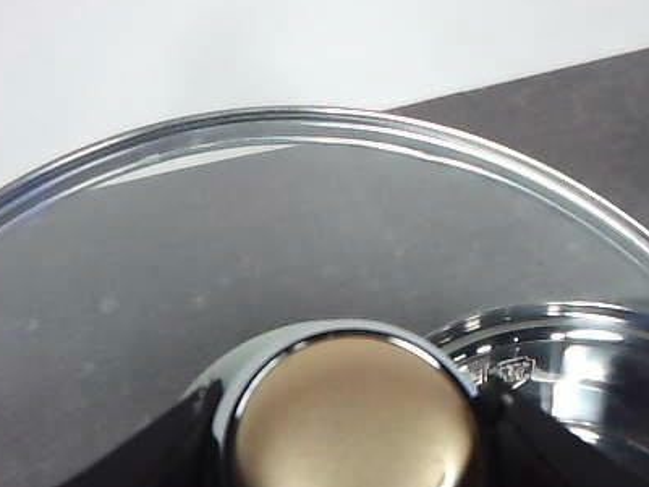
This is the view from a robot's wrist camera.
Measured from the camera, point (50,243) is 722 mm away.
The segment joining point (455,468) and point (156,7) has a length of 654 mm.
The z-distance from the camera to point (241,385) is 115 mm.
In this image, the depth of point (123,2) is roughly 676 mm.
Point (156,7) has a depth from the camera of 686 mm.
